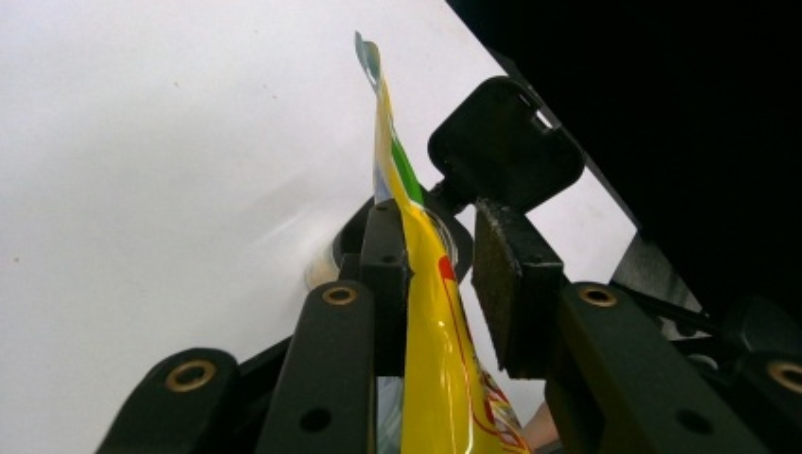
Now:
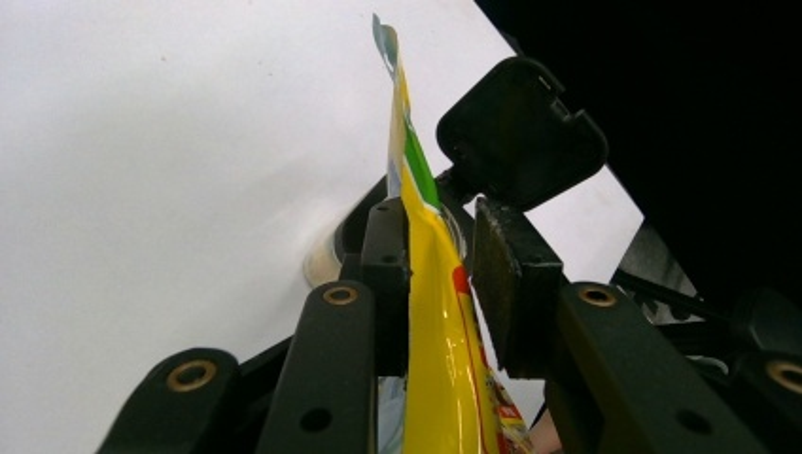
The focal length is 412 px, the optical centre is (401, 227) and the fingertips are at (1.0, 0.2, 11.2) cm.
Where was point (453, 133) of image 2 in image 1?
[443, 148]
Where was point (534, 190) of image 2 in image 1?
[523, 198]
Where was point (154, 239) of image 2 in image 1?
[164, 249]
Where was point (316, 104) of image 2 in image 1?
[317, 124]
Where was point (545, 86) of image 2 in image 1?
[525, 102]
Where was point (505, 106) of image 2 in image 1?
[490, 122]
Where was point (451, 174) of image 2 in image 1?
[442, 186]
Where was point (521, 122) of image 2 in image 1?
[505, 135]
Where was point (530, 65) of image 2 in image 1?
[511, 84]
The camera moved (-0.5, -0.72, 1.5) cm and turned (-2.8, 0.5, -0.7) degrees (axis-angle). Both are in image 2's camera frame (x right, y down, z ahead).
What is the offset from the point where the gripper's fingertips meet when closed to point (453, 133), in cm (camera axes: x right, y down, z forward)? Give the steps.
In image 1: (443, 148)
Lens distortion: small
Corrected for the turn = (443, 148) rotated by (2.8, -0.5, 0.7) degrees = (441, 127)
Shift in x = 441 - 453 = -12 px
Pixels from centre = 441 - 401 = 40 px
Depth = (focal length * move right - pixels from centre * move ahead) / shift = (412 * (-0.5) - 40 * 1.5) / (-12) = (-206 - 60) / (-12) = -266 / (-12) = 22.2 cm
Right of the camera = (x - centre x) * depth / focal length = (453 - 401) * 22.2 / 412 = 2.8 cm
Down from the camera = (y - centre y) * depth / focal length = (133 - 227) * 22.2 / 412 = -5.1 cm
From the fingertips = (right, down, depth) - fingertips = (2.8, -5.1, 22.2) - (1.0, 0.2, 11.2) = (1.8, -5.3, 11.0) cm
Between the fingers? no
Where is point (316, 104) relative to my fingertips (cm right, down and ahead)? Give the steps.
In image 1: (317, 124)
Lens distortion: small
Corrected for the turn = (317, 124) rotated by (2.8, -0.5, 0.7) degrees = (313, 101)
Shift in x = 313 - 316 = -3 px, too small to triangulate
Depth by eye: about 31.4 cm
Right of the camera = (x - centre x) * depth / focal length = (316 - 401) * 31.4 / 412 = -6.5 cm
Down from the camera = (y - centre y) * depth / focal length = (104 - 227) * 31.4 / 412 = -9.4 cm
From the fingertips = (right, down, depth) - fingertips = (-6.5, -9.4, 31.4) - (1.0, 0.2, 11.2) = (-7.5, -9.6, 20.2) cm
Between the fingers? no
